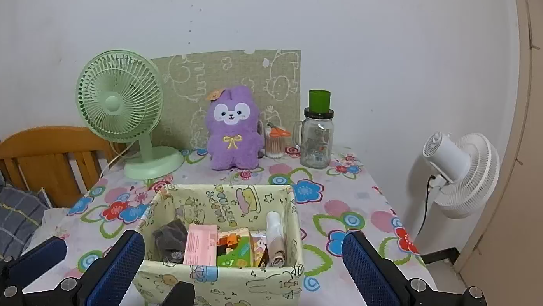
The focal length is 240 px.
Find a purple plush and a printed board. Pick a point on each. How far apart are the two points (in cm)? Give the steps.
Purple plush: at (233, 131), depth ≈ 57.1 cm
Printed board: at (229, 73), depth ≈ 62.6 cm
Difference in the image plane ≈ 17.2 cm
Depth difference = 62.6 − 57.1 = 5.5 cm
Straight-line distance = √(difference in the image plane² + depth difference²) = √(17.2² + 5.5²) = 18.1 cm
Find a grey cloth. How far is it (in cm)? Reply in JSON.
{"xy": [171, 241], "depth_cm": 27.7}
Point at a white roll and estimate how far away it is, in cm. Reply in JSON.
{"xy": [275, 237], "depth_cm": 29.3}
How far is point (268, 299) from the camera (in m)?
0.230
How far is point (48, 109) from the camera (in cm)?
67.7
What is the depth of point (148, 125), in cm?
50.4
